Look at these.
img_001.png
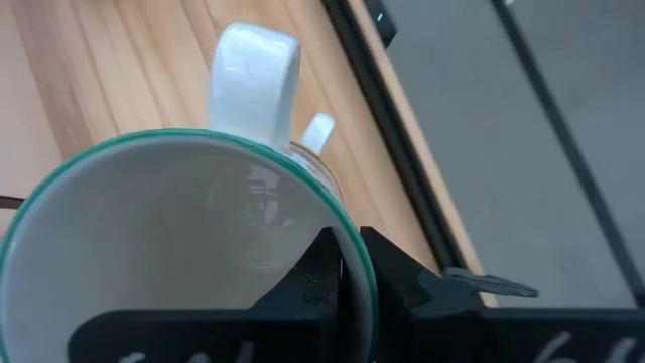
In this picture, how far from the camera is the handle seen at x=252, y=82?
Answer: 7.9cm
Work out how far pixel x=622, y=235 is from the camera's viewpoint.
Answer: 133.4cm
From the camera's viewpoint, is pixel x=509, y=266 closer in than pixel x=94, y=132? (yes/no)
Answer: no
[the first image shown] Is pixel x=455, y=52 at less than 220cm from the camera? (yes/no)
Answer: yes
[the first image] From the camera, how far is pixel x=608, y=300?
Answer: 125.4cm
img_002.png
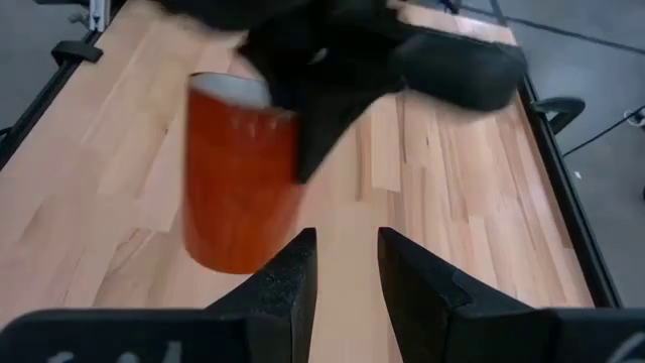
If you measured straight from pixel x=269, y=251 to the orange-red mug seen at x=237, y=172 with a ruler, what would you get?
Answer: 6.9cm
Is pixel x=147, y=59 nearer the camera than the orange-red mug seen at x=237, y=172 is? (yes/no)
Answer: no
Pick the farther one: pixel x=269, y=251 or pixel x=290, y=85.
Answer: pixel x=269, y=251
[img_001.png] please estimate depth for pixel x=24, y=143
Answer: 28.8cm
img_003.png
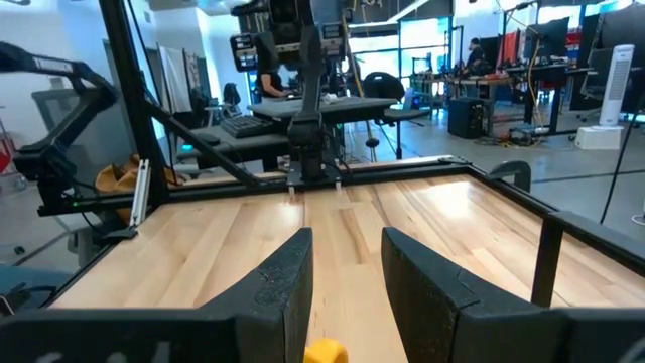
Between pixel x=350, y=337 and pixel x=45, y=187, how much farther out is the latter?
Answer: 40.3cm
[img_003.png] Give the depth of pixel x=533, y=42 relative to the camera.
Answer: 404.7cm
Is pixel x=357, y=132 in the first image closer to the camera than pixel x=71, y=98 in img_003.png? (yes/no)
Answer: yes
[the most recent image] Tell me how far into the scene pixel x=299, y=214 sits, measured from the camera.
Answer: 64.0cm
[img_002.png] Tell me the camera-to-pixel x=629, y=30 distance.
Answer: 299.3cm
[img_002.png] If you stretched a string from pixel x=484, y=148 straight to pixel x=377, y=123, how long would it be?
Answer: 18.0cm
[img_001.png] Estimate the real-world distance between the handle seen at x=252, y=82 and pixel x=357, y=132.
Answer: 26.1cm
